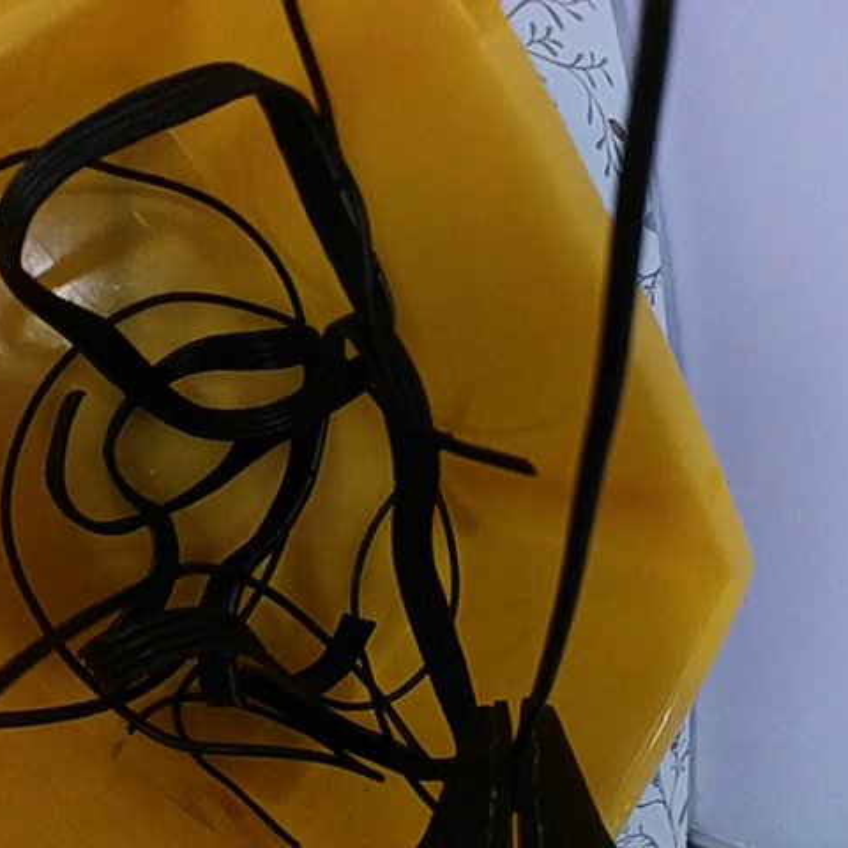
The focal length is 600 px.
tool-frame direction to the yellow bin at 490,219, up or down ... up
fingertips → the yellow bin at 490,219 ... 0.081 m
